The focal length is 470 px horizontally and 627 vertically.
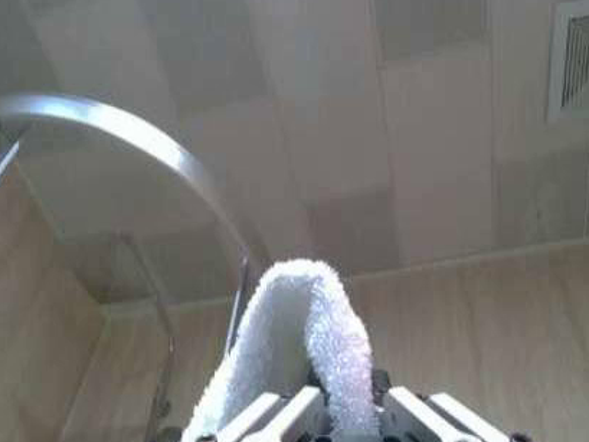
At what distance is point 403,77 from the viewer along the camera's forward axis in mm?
1029

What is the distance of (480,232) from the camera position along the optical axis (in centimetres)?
113.9

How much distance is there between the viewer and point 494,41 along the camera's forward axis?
0.957 metres

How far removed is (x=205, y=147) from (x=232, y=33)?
9.31 inches

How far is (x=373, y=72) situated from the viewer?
103.9 centimetres

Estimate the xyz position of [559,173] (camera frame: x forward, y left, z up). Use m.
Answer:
(1.058, -0.621, 0.084)

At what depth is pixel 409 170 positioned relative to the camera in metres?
1.135

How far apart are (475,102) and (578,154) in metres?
0.254

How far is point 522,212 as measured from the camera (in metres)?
1.109

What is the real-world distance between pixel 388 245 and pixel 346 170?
0.198 meters

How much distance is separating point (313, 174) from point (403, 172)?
0.743 ft

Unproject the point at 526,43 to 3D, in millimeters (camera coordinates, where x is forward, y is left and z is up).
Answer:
(949, -484, 278)

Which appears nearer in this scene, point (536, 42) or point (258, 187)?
point (536, 42)

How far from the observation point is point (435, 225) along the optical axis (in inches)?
46.17

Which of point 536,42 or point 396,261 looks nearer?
point 536,42

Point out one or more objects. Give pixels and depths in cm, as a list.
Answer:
- panelled ceiling [333,64]: 104.5 cm

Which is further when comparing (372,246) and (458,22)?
(372,246)

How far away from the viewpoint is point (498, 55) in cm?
97.2
